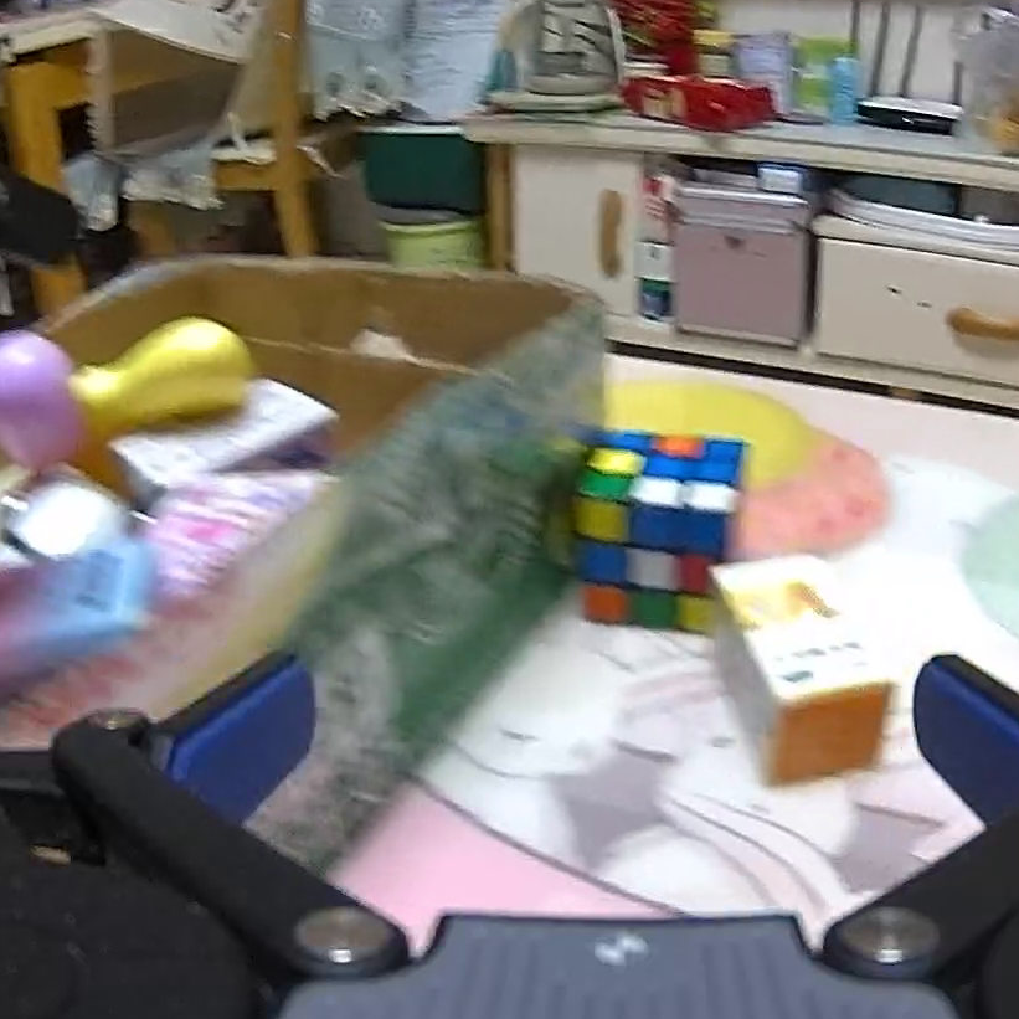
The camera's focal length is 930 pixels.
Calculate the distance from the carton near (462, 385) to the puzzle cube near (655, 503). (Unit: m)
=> Approximately 0.081 m.
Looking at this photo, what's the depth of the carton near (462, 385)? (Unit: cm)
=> Approximately 23.3 cm.
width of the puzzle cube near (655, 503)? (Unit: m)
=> Approximately 0.050 m.
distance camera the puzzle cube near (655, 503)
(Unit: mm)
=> Approximately 286 mm.
